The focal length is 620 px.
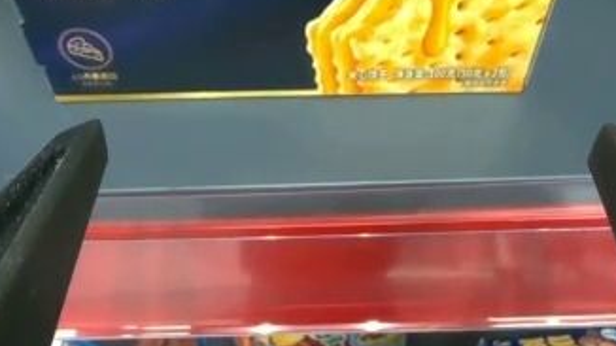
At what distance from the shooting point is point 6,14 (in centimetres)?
23.7

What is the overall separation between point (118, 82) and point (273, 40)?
0.174 ft

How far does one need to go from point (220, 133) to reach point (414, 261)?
0.235 ft

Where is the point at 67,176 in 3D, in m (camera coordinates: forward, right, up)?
(0.105, -0.041, -0.001)

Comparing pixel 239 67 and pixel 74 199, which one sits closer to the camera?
pixel 74 199

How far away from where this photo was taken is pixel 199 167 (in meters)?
0.187

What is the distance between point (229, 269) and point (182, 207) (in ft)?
0.075

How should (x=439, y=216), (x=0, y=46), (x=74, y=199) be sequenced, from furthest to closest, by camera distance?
(x=0, y=46) → (x=439, y=216) → (x=74, y=199)

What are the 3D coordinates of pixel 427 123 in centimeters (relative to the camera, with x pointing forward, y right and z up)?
(19.7, 3.8, 1.6)

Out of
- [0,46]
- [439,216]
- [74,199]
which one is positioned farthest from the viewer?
[0,46]

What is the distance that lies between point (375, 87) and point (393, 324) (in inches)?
2.98

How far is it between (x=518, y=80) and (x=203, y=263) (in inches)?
4.58

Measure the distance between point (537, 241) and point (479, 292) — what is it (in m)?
0.023

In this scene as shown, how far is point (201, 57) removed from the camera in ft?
0.629

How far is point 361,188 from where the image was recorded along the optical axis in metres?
0.179

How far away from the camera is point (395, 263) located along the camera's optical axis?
0.595ft

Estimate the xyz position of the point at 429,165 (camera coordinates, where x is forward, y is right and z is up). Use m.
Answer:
(0.186, 0.036, 0.002)

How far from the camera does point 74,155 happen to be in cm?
11.0

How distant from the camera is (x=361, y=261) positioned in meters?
0.181

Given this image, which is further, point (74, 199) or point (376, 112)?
point (376, 112)

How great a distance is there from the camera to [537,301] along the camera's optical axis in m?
0.188

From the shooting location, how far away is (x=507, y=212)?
178mm
